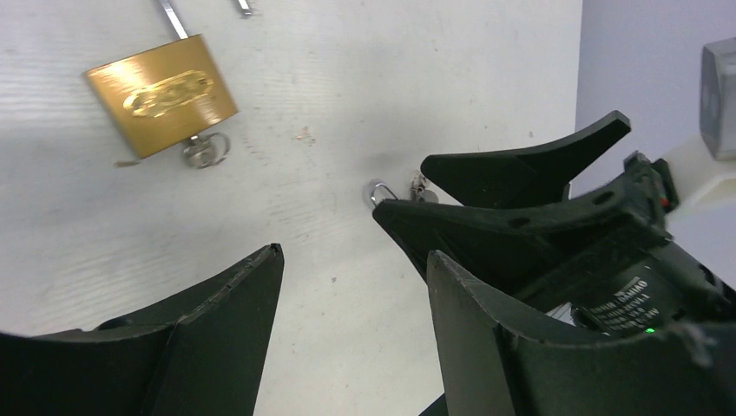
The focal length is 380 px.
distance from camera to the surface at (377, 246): 37 cm
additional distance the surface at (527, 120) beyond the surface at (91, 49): 35 cm
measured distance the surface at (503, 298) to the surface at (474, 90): 40 cm
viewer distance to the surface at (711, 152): 16 cm
